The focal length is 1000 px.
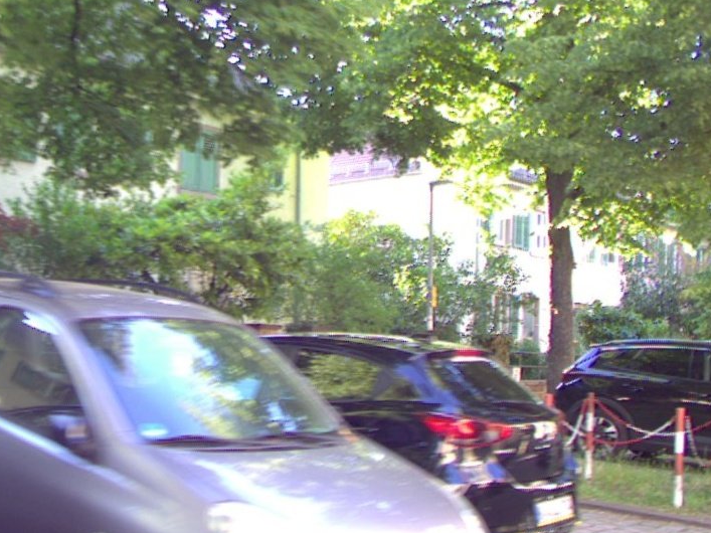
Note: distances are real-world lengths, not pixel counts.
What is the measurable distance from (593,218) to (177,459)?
16.7m

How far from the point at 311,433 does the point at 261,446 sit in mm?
429

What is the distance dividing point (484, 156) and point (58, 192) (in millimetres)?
11845

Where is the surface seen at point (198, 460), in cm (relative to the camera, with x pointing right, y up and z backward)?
(-57, -68, -361)

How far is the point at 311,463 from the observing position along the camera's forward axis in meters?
3.90

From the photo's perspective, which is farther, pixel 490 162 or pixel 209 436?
pixel 490 162

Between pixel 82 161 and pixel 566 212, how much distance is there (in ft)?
29.2

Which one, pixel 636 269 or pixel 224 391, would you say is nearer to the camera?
pixel 224 391

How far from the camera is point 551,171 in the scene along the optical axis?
19.7 meters

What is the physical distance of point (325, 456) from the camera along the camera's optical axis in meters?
4.06

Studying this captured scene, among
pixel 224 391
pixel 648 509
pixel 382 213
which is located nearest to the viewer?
pixel 224 391

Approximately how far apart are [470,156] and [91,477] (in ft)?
68.0

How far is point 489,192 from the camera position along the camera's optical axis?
2404 cm

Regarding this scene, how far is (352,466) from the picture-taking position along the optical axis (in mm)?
3942

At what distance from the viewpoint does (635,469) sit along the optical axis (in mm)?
11701

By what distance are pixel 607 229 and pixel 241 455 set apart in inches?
628

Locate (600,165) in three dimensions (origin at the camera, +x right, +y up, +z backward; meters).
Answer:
(2.80, 1.12, -13.25)

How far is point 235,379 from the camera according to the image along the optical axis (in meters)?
4.55

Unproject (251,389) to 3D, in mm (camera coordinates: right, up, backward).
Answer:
(-460, -526, -4446)

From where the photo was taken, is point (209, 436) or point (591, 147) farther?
point (591, 147)

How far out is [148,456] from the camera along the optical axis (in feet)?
12.1

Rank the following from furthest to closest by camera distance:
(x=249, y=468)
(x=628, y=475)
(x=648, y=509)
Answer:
1. (x=628, y=475)
2. (x=648, y=509)
3. (x=249, y=468)

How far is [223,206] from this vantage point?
54.8 feet
